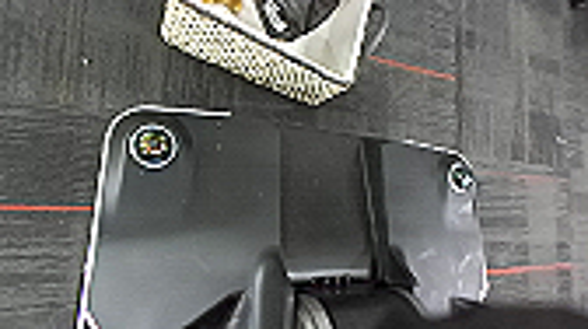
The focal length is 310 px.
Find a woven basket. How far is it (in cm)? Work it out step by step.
Location: (285, 68)
Edges: (183, 52), (358, 52)
Size in pixels = 358 − 183 = 175 px
Real size ≈ 37.7 cm
Depth = focal length × real size ÷ size in pixels = 310 × 37.7 ÷ 175 = 66.8 cm
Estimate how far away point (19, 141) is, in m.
0.559
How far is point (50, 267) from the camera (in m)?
0.569
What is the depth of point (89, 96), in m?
0.606
